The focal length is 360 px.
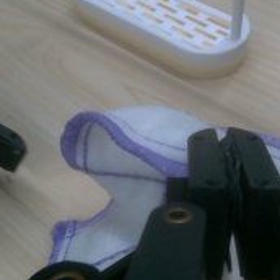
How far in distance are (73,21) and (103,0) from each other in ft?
0.105

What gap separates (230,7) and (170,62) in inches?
3.72

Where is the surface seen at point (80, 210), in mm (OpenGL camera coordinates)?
(-34, -41, -215)

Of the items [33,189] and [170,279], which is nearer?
[170,279]

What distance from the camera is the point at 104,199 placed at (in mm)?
216

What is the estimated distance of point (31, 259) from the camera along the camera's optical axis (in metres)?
0.202

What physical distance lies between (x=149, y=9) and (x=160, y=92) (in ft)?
0.285

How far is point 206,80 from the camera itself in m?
0.263

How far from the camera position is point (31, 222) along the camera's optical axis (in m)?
0.215

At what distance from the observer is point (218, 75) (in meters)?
0.261

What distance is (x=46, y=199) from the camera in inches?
8.76

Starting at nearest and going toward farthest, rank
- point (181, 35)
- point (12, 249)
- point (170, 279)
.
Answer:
1. point (170, 279)
2. point (12, 249)
3. point (181, 35)

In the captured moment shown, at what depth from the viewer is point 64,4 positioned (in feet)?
1.113

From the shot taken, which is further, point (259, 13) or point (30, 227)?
point (259, 13)

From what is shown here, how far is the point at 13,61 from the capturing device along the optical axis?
0.299 m

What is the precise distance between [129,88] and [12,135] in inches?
3.66

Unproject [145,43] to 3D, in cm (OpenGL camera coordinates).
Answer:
(0.5, 7.6, -27.8)
